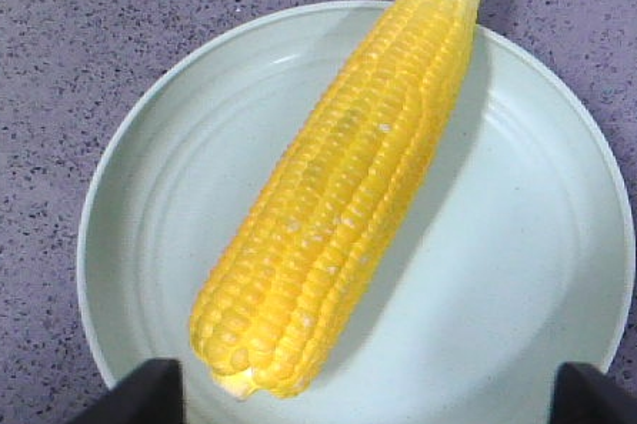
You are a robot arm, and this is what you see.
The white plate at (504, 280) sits 153 millimeters from the gripper's fingertips.
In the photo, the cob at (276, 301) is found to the left of the gripper.
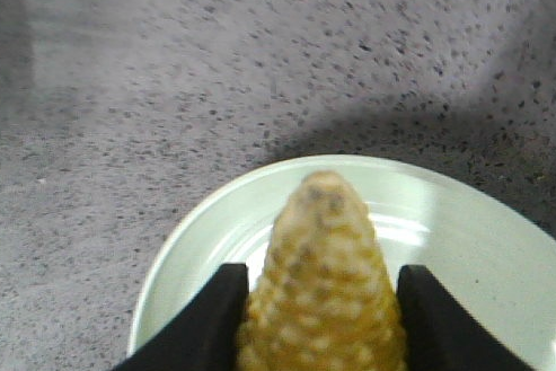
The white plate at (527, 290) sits 69 millimeters from the gripper's fingertips.
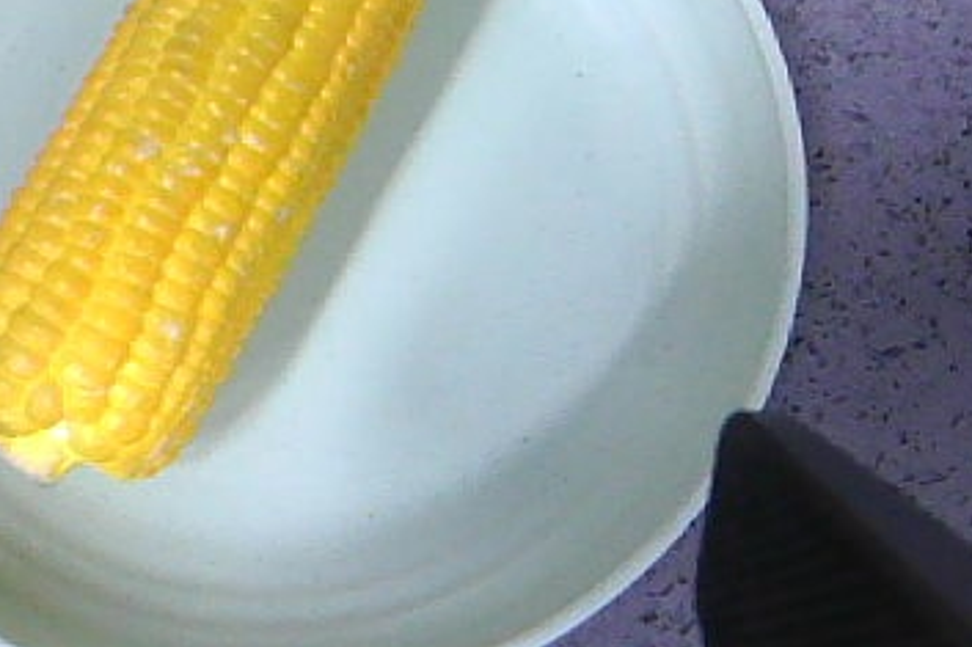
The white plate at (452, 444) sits 136 millimeters from the gripper's fingertips.
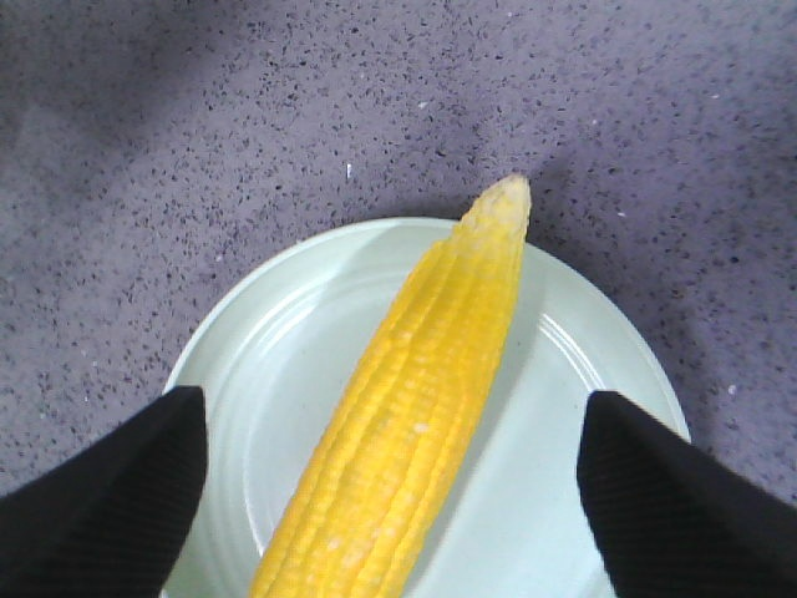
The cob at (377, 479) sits 78 millimeters from the gripper's fingertips.
